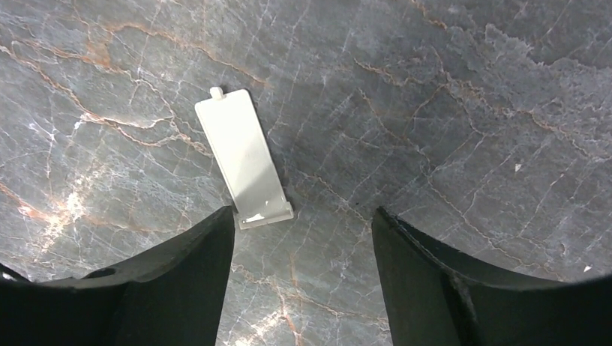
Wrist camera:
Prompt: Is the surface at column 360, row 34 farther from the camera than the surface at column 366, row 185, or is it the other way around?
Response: surface at column 366, row 185

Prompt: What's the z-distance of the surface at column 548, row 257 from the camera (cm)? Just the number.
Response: 15.8

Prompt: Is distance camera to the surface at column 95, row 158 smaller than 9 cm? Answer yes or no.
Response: No

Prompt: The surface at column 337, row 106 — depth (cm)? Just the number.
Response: 13.3

